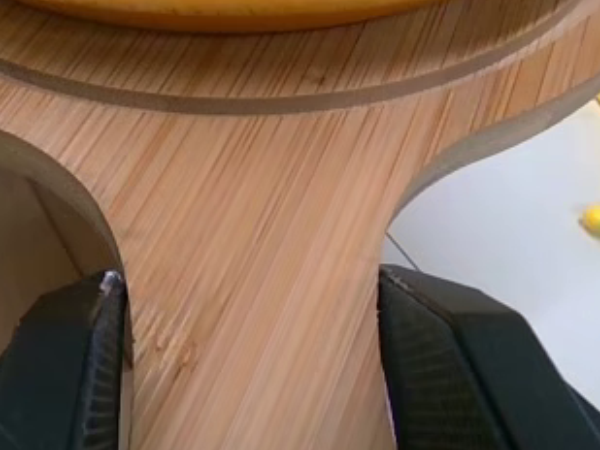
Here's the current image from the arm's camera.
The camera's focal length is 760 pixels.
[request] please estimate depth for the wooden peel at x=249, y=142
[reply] Approx. 111 mm.
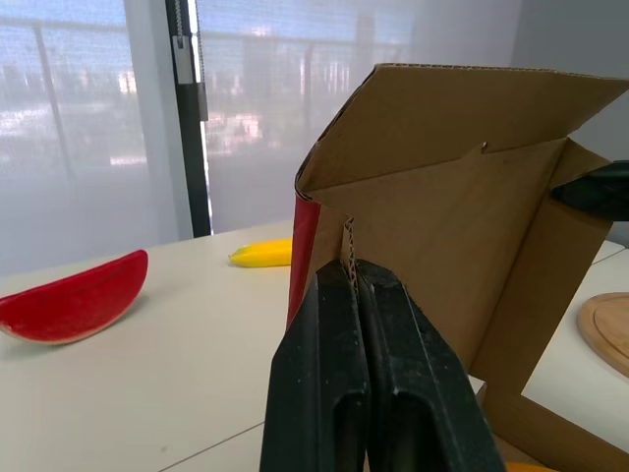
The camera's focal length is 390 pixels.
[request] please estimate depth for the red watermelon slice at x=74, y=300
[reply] Approx. 378 mm.
